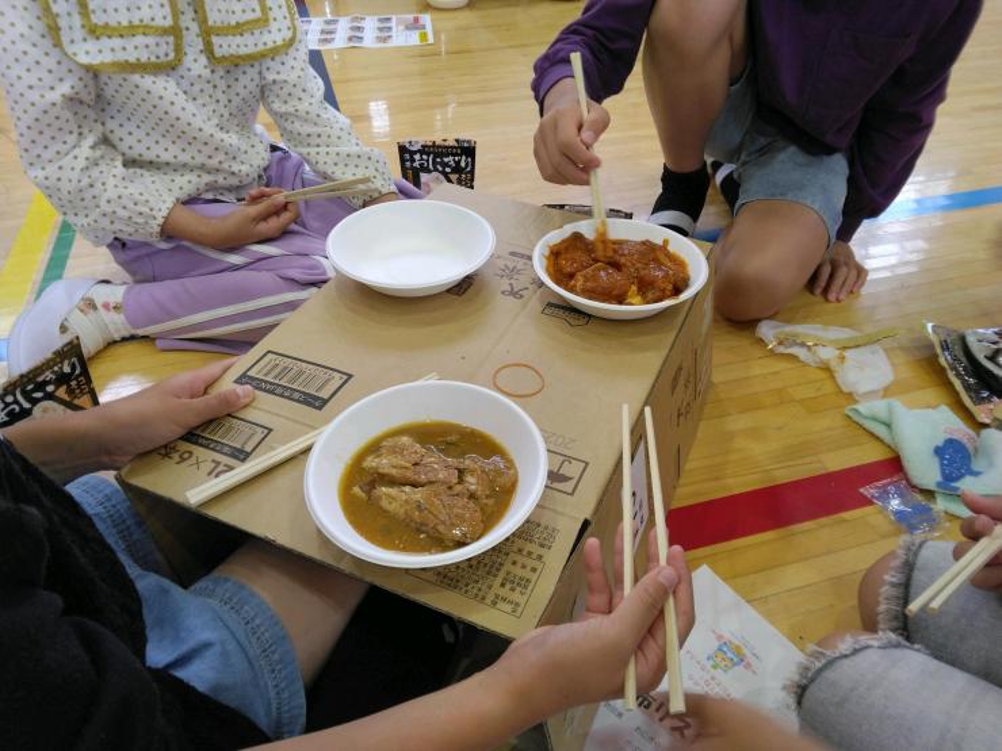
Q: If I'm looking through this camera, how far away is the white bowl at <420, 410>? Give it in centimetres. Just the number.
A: 59.1
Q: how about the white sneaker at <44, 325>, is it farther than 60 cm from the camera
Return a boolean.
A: True
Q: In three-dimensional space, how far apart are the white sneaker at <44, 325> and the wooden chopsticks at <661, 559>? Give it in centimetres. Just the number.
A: 74.6
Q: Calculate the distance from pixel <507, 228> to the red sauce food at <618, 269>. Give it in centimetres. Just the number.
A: 14.0
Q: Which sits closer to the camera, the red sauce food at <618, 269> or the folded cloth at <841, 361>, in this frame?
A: red sauce food
